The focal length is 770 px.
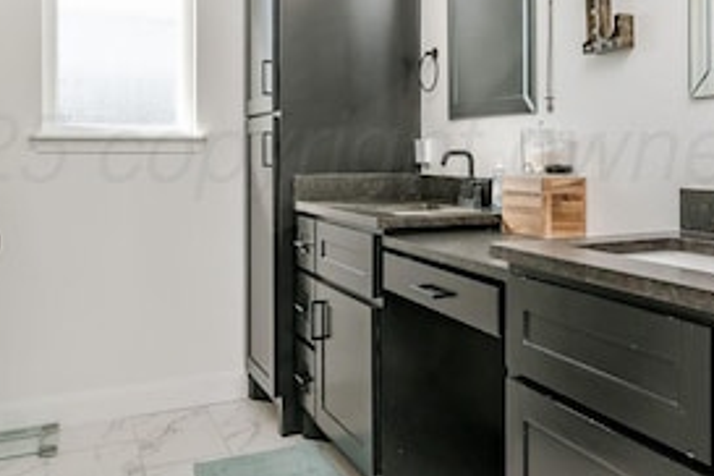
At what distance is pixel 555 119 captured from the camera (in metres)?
2.34

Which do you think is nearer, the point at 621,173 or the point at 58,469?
the point at 621,173

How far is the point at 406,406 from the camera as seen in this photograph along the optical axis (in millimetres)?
2364

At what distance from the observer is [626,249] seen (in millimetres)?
1631

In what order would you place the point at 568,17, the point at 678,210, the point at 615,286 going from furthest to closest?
1. the point at 568,17
2. the point at 678,210
3. the point at 615,286

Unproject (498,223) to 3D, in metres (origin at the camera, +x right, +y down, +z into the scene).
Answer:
(0.45, -0.05, 2.35)

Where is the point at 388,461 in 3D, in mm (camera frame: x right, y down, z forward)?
(110, 650, 2367)

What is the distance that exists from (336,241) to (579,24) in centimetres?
106

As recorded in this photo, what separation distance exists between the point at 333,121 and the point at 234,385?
4.41ft

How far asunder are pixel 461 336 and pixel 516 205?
456 millimetres

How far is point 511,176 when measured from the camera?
2.29 metres

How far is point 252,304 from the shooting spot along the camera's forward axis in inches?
139

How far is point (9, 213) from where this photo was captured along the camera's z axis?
3.30 meters

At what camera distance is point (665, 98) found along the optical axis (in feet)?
6.09

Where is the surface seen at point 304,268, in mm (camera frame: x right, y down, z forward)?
(-180, 102, 3005)

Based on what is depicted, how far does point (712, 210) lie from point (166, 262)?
2465 mm

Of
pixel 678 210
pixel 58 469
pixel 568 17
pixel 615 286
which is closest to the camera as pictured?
pixel 615 286

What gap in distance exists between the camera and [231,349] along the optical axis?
145 inches

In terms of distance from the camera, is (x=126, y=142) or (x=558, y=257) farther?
(x=126, y=142)

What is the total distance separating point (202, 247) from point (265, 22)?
106 cm

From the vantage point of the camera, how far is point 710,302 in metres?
1.02

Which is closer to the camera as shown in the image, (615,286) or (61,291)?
(615,286)

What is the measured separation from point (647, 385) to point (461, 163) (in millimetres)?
1846
